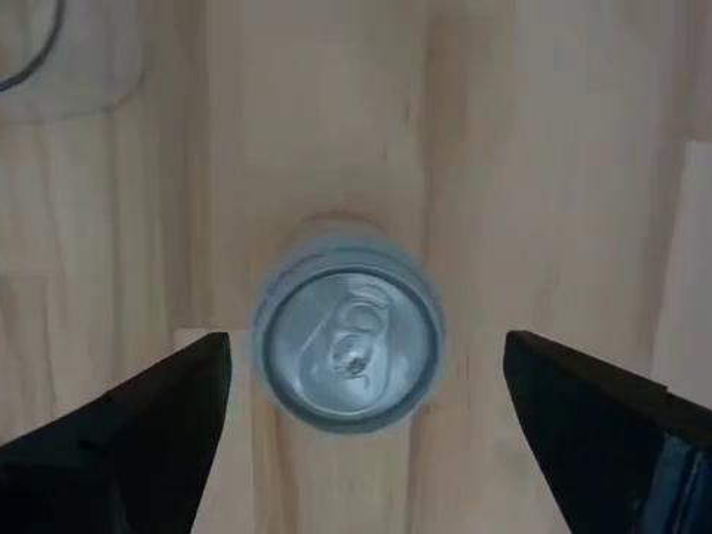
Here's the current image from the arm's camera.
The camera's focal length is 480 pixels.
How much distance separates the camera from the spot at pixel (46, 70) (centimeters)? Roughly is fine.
Roughly 23 cm from the viewpoint.
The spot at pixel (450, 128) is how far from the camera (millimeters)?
Maybe 255 mm.
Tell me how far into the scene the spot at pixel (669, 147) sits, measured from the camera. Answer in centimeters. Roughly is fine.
27 cm.
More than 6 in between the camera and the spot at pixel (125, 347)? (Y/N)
Y.
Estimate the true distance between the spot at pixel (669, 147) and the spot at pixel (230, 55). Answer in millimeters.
approx 235 mm
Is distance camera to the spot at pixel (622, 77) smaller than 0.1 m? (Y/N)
N.
